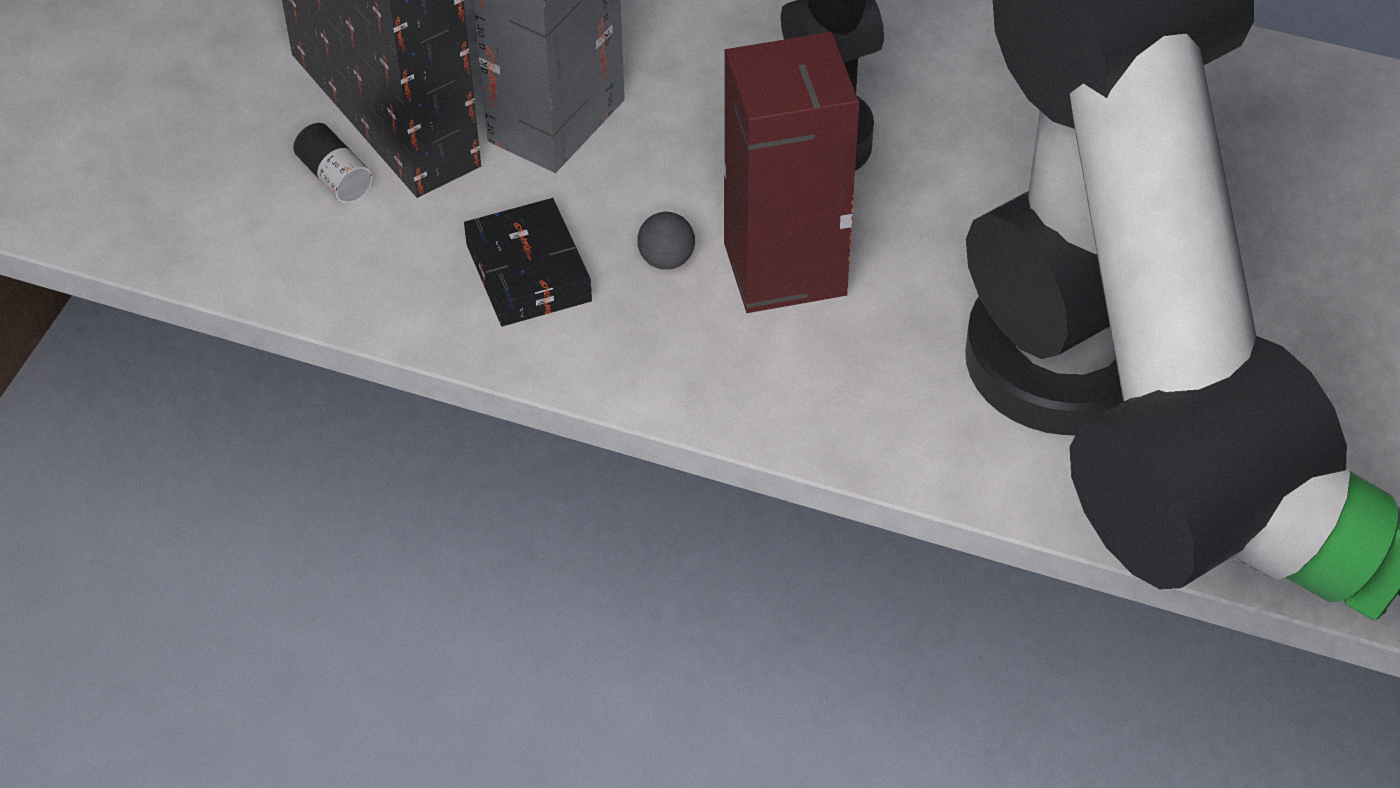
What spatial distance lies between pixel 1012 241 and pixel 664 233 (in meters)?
0.285

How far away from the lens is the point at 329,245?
1.837 metres

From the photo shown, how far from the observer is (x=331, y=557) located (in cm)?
250.5

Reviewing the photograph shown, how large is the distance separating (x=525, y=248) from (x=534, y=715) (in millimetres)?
723

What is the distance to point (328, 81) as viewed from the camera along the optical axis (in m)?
1.918

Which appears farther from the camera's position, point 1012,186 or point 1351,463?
point 1012,186

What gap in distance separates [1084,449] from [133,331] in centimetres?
153.7

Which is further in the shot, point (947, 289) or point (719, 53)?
point (719, 53)

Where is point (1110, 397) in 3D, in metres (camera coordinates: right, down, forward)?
(0.284, 0.002, 1.695)

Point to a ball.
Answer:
(666, 240)

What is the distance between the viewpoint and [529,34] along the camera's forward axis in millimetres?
1782

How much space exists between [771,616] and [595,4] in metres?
0.831

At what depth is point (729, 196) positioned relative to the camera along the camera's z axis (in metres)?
1.772

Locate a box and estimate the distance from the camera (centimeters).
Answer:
(527, 262), 178.9 centimeters

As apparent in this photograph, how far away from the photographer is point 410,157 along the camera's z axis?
1.834m

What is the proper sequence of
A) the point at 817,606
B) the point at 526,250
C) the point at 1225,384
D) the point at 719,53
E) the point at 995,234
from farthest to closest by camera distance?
the point at 817,606, the point at 719,53, the point at 526,250, the point at 995,234, the point at 1225,384

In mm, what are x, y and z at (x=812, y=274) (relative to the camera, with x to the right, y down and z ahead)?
(81, -87, 1774)

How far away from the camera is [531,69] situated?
180.9 centimetres

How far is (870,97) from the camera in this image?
1.934 m
